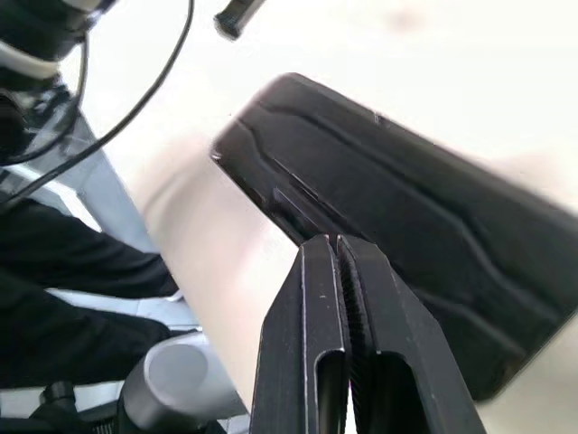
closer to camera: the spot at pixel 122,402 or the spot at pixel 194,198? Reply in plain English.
The spot at pixel 194,198, by the look of it.
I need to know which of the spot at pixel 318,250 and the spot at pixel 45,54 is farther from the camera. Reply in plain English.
I'd go with the spot at pixel 45,54.
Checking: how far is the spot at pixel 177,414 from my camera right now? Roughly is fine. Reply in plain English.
Somewhere near 35 cm.
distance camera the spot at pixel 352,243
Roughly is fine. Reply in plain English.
About 8 cm.
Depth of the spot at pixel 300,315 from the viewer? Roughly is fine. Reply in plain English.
Approximately 6 cm.
